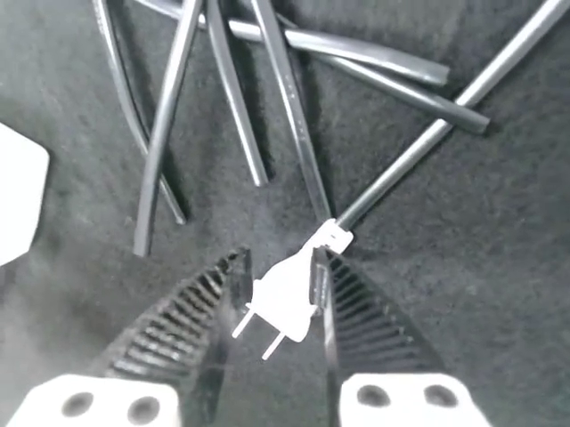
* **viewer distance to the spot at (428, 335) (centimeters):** 12
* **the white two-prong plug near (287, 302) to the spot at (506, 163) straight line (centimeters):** 7
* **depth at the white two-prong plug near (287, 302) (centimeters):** 13
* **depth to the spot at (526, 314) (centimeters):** 11
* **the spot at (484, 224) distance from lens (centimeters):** 11
